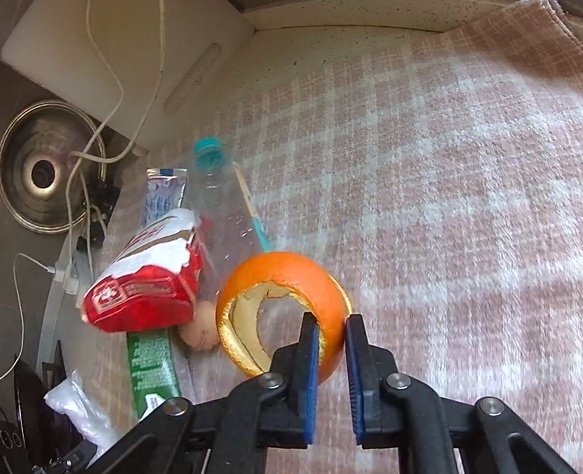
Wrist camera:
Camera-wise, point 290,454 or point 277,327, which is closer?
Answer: point 290,454
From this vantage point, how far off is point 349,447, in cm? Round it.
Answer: 15 cm
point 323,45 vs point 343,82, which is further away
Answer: point 323,45
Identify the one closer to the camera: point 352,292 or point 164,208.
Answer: point 352,292
